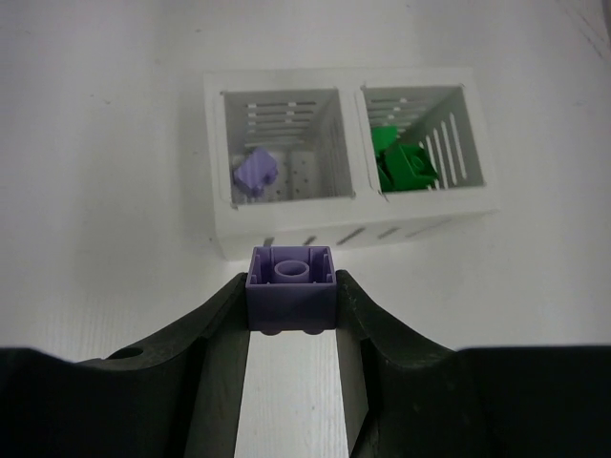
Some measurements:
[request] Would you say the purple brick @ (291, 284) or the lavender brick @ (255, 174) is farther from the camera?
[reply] the lavender brick
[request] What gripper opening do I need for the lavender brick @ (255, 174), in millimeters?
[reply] about 40 mm
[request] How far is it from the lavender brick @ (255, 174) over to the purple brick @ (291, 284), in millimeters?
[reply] about 187 mm
